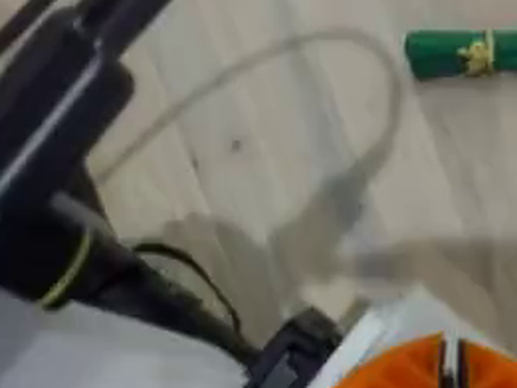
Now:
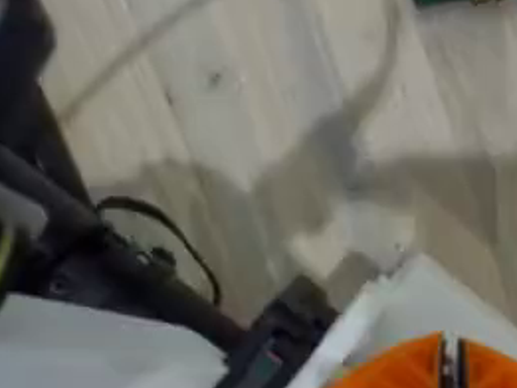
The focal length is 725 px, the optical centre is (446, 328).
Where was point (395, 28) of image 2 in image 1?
[397, 99]
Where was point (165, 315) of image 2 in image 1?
[195, 333]
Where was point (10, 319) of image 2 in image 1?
[73, 319]
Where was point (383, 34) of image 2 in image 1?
[387, 104]
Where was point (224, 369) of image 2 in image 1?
[244, 381]
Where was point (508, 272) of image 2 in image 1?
[503, 316]
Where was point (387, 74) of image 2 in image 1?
[391, 139]
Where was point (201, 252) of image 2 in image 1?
[223, 292]
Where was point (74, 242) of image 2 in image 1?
[113, 276]
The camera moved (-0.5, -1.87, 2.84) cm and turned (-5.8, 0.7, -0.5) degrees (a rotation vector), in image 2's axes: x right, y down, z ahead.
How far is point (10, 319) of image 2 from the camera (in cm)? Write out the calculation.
In image 1: (73, 319)
Lens distortion: small
Corrected for the turn = (73, 319) rotated by (5.8, -0.7, 0.5) degrees = (60, 242)
Shift in y = 242 - 319 = -77 px
Pixels from centre = 242 - 328 = -86 px
Depth = (focal length * move down - pixels from centre * move ahead) / shift = (725 * (-1.87) - (-86) * 2.84) / (-77) = (-1355.75 - (-244.24)) / (-77) = -1111.51 / (-77) = 14.4 cm
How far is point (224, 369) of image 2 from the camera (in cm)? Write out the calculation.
In image 1: (244, 381)
Lens distortion: small
Corrected for the turn = (244, 381) rotated by (5.8, -0.7, 0.5) degrees = (235, 306)
Shift in y = 306 - 369 = -63 px
Pixels from centre = 306 - 328 = -22 px
Depth = (focal length * move down - pixels from centre * move ahead) / shift = (725 * (-1.87) - (-22) * 2.84) / (-63) = (-1355.75 - (-62.48)) / (-63) = -1293.27 / (-63) = 20.5 cm
